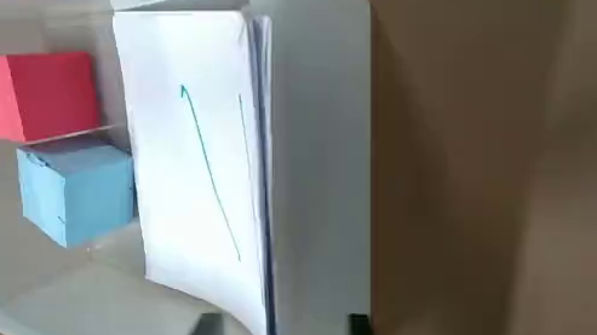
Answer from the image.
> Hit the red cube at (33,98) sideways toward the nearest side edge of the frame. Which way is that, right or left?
left
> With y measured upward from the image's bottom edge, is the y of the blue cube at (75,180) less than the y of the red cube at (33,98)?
yes
